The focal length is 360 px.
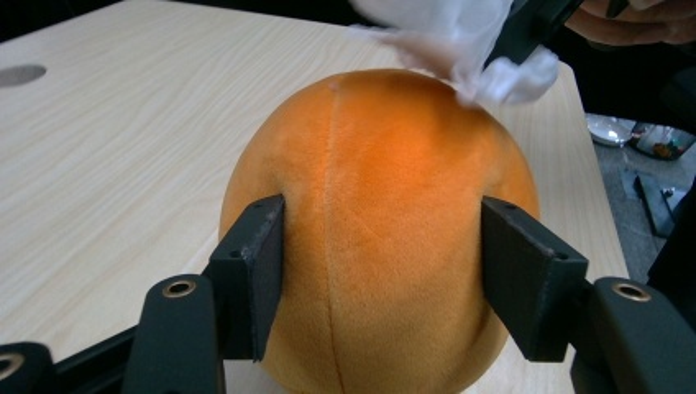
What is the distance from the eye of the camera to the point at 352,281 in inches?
3.12

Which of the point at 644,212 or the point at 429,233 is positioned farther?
the point at 644,212

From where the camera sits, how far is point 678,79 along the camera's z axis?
0.969ft

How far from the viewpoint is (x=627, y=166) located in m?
1.369

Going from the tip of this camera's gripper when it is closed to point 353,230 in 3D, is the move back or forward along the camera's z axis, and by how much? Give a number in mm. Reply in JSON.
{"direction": "back", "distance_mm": 32}

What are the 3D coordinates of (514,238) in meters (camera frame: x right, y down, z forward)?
(0.035, 0.009, 0.076)

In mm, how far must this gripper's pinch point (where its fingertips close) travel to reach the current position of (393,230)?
32

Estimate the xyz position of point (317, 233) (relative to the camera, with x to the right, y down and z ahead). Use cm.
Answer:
(-0.7, 0.8, 8.3)

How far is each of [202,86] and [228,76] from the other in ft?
0.094

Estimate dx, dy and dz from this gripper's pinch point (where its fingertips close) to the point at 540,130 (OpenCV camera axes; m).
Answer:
(0.151, -0.063, 0.182)

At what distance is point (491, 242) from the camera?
0.275 ft

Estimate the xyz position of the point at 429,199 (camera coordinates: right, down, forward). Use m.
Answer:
(0.019, 0.000, 0.084)

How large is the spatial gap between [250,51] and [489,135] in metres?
0.358

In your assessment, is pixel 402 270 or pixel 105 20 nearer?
pixel 402 270

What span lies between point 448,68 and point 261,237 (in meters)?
0.068

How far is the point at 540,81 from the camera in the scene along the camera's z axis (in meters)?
0.101

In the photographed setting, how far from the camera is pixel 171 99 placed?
1.025ft

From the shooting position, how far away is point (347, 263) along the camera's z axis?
80mm

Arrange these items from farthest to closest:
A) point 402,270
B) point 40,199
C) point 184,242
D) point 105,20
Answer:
point 105,20
point 40,199
point 184,242
point 402,270

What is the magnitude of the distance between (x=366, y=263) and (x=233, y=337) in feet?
0.102

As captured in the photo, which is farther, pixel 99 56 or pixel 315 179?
pixel 99 56

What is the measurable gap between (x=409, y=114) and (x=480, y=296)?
0.160 feet

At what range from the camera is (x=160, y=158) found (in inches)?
10.02

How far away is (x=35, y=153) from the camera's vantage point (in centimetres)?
25.4

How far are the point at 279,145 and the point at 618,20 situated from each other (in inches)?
6.75

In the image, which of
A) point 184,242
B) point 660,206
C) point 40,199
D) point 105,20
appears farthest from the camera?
point 660,206

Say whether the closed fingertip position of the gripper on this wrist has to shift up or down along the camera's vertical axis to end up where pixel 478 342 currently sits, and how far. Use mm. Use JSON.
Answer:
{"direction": "down", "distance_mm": 29}
